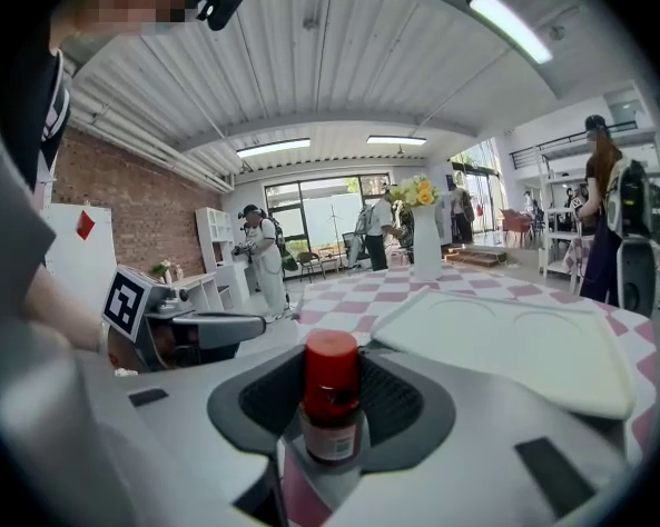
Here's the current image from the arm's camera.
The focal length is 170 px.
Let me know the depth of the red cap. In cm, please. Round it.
~8 centimetres

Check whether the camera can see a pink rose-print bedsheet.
No

